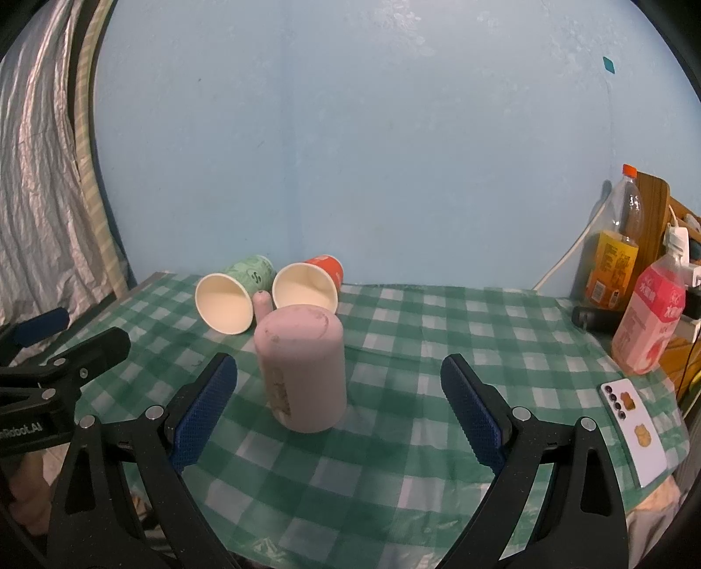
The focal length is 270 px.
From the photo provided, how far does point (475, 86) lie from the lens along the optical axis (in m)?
0.272

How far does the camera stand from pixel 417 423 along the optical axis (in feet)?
0.712

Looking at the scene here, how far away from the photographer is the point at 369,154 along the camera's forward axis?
0.357 m

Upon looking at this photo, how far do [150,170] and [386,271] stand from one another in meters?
0.520

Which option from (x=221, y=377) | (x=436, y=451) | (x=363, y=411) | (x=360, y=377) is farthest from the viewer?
(x=360, y=377)

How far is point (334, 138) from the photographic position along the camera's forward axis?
1.164ft

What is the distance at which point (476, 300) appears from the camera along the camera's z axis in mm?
394

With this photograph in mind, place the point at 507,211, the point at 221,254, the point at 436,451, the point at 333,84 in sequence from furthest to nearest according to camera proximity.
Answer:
the point at 221,254
the point at 507,211
the point at 333,84
the point at 436,451

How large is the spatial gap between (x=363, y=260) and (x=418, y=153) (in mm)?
190

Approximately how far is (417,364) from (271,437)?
173 mm

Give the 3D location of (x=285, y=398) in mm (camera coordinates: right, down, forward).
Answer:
(-43, 88, 193)

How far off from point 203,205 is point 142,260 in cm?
27.2

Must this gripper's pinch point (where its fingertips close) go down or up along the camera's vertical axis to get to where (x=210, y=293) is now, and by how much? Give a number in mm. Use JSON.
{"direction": "up", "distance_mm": 24}

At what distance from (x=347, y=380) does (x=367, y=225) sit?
0.782 feet

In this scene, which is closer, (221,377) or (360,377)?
(221,377)

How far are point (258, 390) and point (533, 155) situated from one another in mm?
485

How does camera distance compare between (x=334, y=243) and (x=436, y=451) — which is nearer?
(x=436, y=451)

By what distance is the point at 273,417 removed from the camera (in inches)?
8.95

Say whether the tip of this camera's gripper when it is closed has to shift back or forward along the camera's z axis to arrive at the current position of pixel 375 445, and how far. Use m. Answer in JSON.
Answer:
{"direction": "forward", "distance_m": 0.071}

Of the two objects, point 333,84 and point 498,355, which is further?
point 333,84

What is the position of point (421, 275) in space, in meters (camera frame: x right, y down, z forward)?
(0.133, -0.014, 0.430)

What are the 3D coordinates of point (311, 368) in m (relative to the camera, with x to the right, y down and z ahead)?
(-0.020, 0.058, 0.181)

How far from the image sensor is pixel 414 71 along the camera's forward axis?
0.927 ft

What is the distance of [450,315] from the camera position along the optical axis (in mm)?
366

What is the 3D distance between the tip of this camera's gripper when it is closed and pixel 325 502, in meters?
0.129

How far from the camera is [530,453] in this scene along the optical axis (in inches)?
1.90

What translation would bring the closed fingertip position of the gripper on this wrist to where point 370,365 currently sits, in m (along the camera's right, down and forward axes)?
(0.032, 0.053, 0.160)
